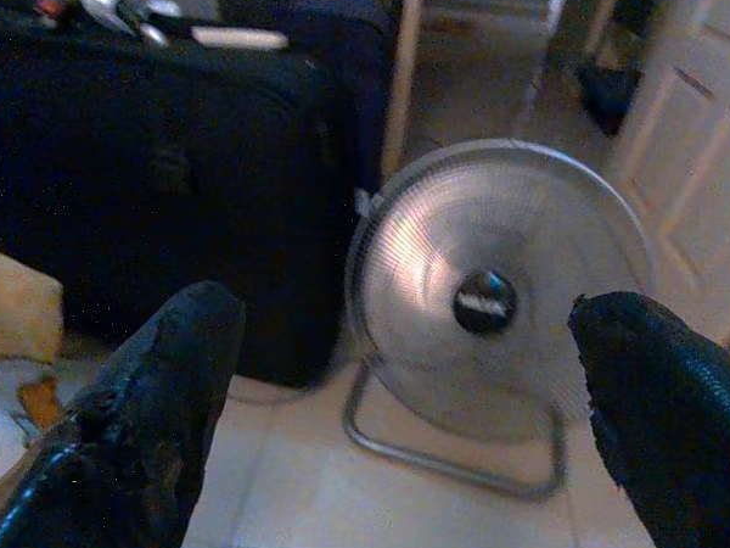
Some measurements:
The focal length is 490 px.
Question: distance from camera to the fan at pixel (489, 298)?
Answer: 68.9 cm

Question: At what distance from the camera does pixel (696, 278) appear?
Answer: 107.9 cm

Question: Compared with pixel (325, 378), is pixel (242, 132) closer to the camera?
Answer: Yes

Question: Estimate how far the fan at pixel (489, 298) lies from pixel (325, 141) in the physical scene.
Answer: 31.9 cm

Question: How far away does pixel (270, 379) sit from the point where this was shot?
Answer: 95.0 cm

Question: What's the length of the vector from pixel (627, 301) to pixel (696, 278)?
Answer: 120.7 cm

Question: how much further back is pixel (550, 247) compared to pixel (627, 301)
Answer: 60.8 cm

Question: How far does the camera sit from pixel (325, 141)?
Answer: 69.6 cm

